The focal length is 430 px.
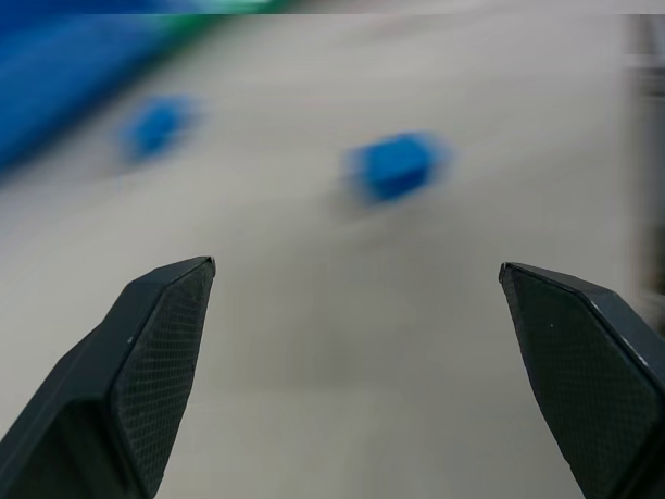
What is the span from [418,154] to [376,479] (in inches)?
5.21

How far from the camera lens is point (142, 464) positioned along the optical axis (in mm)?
63

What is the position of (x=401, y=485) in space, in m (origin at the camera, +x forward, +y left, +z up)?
(0.088, -0.014, -0.049)

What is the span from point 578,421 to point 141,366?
2.80 inches

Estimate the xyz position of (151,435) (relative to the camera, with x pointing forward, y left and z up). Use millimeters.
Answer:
(66, 28, -29)

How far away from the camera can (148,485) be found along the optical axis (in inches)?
2.57

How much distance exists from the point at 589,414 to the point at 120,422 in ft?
0.234

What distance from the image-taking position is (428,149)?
0.185 meters

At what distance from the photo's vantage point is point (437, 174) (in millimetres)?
177

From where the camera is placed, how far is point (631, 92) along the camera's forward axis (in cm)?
21.1

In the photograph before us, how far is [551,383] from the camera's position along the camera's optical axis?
0.079m

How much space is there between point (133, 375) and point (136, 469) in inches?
0.56

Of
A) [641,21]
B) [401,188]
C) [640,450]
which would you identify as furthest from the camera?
[641,21]

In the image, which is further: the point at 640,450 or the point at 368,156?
the point at 368,156

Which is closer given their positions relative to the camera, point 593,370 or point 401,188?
point 593,370

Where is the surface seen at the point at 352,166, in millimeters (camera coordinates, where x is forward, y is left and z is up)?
(184, -8, 35)

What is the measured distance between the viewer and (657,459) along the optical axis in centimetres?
5.8

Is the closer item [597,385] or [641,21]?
[597,385]

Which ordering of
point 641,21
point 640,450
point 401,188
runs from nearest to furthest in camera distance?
point 640,450 < point 401,188 < point 641,21

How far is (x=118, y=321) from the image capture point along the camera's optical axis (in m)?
0.065

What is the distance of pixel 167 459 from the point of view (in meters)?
0.073

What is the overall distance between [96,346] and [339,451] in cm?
6.0
